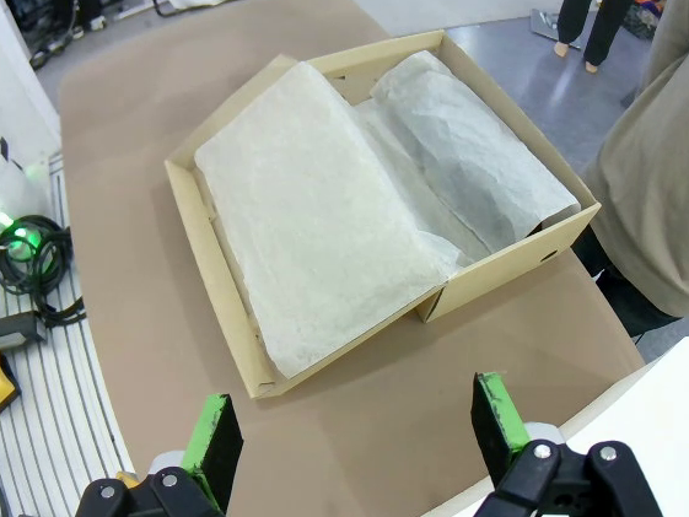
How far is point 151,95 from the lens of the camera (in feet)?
2.20

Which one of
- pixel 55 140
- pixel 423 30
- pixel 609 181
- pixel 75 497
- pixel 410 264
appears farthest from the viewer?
pixel 423 30

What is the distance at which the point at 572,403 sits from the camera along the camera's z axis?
1.457 feet

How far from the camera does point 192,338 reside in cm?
48.2

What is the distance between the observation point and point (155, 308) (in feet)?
1.63

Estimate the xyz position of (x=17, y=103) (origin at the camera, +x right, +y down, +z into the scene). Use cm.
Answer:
(-137.3, -65.8, 143.1)

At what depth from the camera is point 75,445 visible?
53.7 cm

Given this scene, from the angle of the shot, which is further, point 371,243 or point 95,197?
point 95,197

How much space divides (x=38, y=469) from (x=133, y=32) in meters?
2.57

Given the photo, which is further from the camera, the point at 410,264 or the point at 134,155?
the point at 134,155

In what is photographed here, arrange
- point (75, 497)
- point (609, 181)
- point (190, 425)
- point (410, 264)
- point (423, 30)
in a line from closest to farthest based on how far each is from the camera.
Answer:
1. point (410, 264)
2. point (190, 425)
3. point (75, 497)
4. point (609, 181)
5. point (423, 30)

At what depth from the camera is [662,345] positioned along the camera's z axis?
131.6 centimetres

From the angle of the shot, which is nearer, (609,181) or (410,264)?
(410,264)

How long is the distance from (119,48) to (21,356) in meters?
0.61

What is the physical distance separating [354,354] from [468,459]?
0.553 feet

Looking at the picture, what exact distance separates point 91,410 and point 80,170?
0.36 metres

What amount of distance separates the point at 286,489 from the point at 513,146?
1.499ft

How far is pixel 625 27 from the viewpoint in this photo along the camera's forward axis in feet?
8.15

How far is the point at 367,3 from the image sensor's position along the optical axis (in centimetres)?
234.2

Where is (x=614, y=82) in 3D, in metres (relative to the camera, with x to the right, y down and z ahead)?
(1.570, -1.048, 2.134)

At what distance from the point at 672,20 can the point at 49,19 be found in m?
3.54

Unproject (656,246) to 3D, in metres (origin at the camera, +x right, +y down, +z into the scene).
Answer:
(0.481, -0.023, 0.570)

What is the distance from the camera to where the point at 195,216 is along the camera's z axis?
1.724ft
